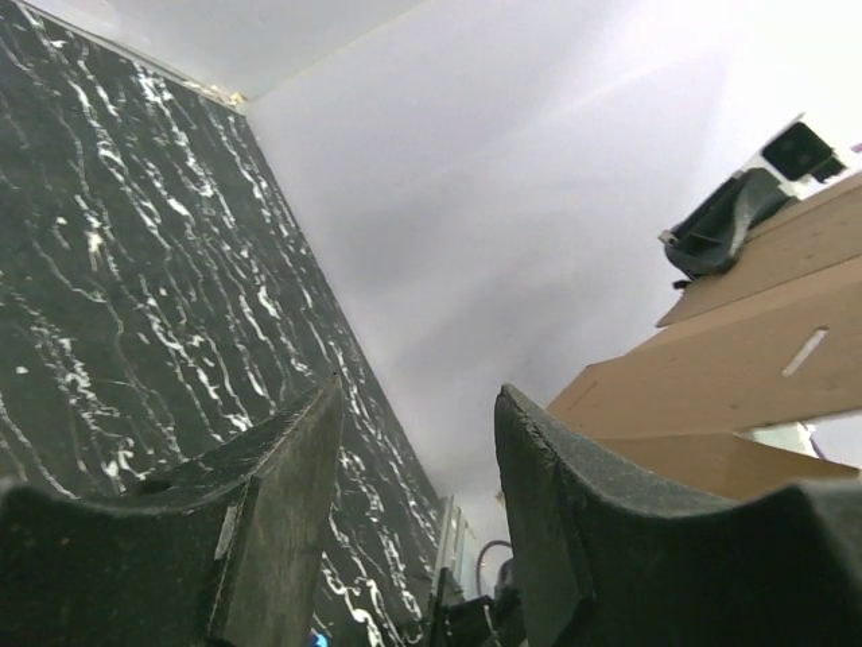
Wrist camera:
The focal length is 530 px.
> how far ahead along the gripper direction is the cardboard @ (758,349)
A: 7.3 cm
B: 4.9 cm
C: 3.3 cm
A
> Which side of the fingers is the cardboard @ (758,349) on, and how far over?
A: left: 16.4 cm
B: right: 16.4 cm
B
